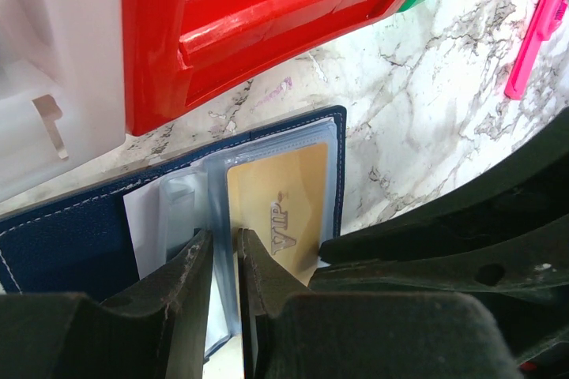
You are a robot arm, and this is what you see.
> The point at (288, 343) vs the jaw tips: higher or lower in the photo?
Lower.
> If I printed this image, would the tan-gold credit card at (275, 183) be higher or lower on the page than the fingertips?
Higher.
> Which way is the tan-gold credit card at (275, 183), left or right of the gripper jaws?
Right.
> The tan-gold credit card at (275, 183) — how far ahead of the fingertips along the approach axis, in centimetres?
2.4 cm.
